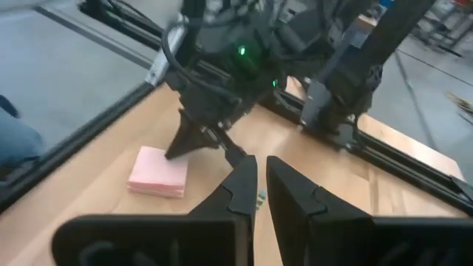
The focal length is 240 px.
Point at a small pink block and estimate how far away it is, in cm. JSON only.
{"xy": [158, 174], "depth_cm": 34.0}
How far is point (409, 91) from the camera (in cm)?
319.0
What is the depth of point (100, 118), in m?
0.366
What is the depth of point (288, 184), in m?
0.078
